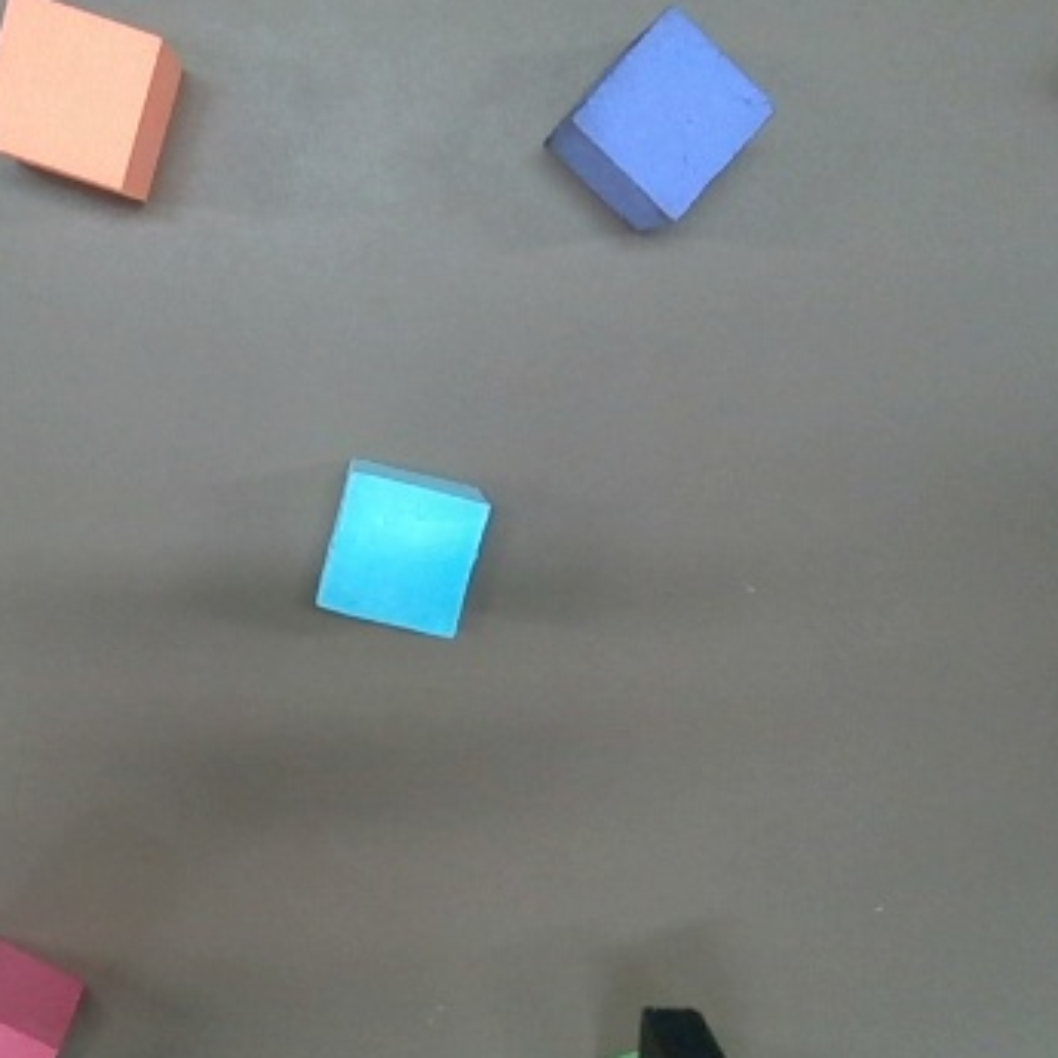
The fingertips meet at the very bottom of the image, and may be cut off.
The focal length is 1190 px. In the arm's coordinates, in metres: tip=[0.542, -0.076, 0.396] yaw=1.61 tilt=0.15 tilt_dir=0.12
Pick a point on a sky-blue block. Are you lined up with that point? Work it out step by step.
Sky-blue block: at (409, 525)
Where the gripper would land: (332, 537)
Offset right in the image ≈ 0.032 m
Offset up in the image ≈ 0.005 m
Image right, in the arm's axes = (cos(yaw), sin(yaw)) = (cos(1.61), sin(1.61)) = (-0.039, 0.999)
Image up, in the arm's axes = (-sin(yaw), cos(yaw)) = (-0.999, -0.039)
Move = offset right * image right + offset up * image up = 0.032 * (-0.039, 0.999) + 0.005 * (-0.999, -0.039) = (-0.006, 0.032) m
Goal = tip + move = (0.542, -0.076) + (-0.006, 0.032) = (0.536, -0.044) m
Distance to move = sqrt((-0.006)^2 + 0.032^2) = 0.033 m
Lined up (within 0.02 m)? 0.033 >= 0.02, so no
